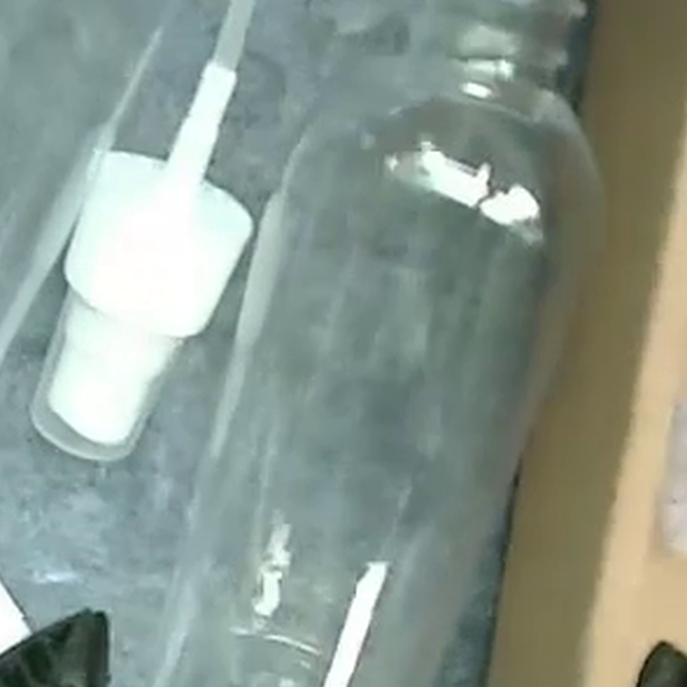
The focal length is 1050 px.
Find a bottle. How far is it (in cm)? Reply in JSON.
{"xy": [431, 227], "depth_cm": 15.7}
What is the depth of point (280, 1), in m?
0.146
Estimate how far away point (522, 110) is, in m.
0.151
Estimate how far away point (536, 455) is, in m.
0.165
